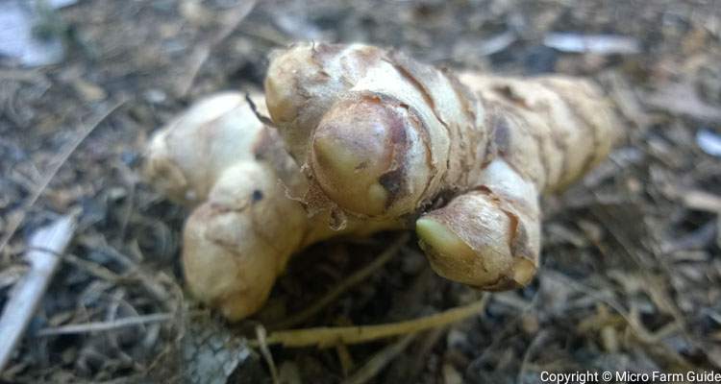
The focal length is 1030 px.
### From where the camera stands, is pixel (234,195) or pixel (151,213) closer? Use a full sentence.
In the depth comparison of pixel (234,195) and pixel (151,213), the closer one is pixel (234,195).

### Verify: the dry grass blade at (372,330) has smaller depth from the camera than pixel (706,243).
Yes

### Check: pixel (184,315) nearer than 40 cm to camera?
Yes

